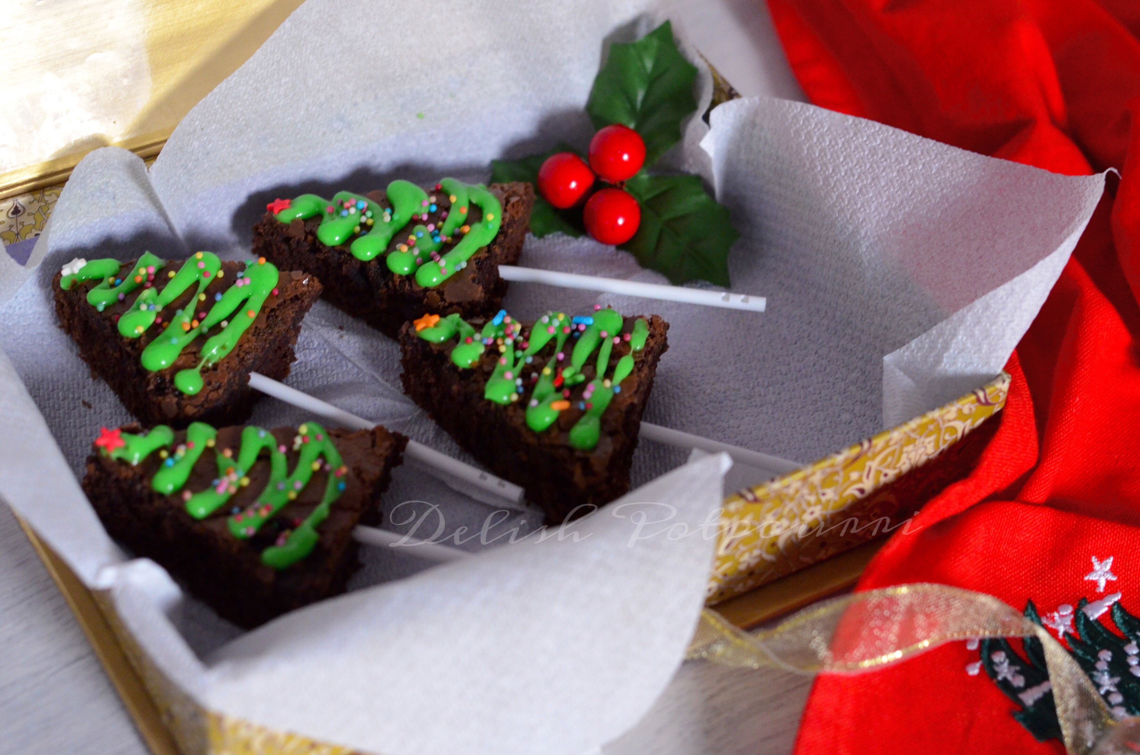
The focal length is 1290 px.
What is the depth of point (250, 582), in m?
0.268
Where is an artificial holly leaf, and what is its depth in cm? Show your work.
Position in the image: (645, 90)
Edges: (645, 164), (653, 30)
Size in pixels = √((653 - 645)² + (164 - 30)²) = 134 px
Physical size ≈ 3.8 cm
Depth = focal length × physical size / size in pixels = 1290 × 3.8 / 134 = 36.6 cm
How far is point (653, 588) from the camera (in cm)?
23.5
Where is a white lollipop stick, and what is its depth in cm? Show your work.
Position in the image: (414, 449)
Edges: (250, 377), (521, 500)
Size in pixels = √((521 - 250)² + (500 - 377)²) = 298 px
Physical size ≈ 6.9 cm
Depth = focal length × physical size / size in pixels = 1290 × 6.9 / 298 = 29.9 cm
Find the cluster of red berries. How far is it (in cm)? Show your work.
Position in the image: (607, 167)
Edges: (598, 132), (600, 241)
Size in pixels = √((600 - 598)² + (241 - 132)²) = 109 px
Physical size ≈ 3.0 cm
Depth = focal length × physical size / size in pixels = 1290 × 3.0 / 109 = 35.5 cm
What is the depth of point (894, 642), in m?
0.252
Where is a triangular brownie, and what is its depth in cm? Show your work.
Position in the image: (243, 506)
Edges: (88, 497), (377, 516)
Size in pixels = √((377 - 88)² + (516 - 497)²) = 290 px
Physical size ≈ 6.2 cm
Depth = focal length × physical size / size in pixels = 1290 × 6.2 / 290 = 27.6 cm
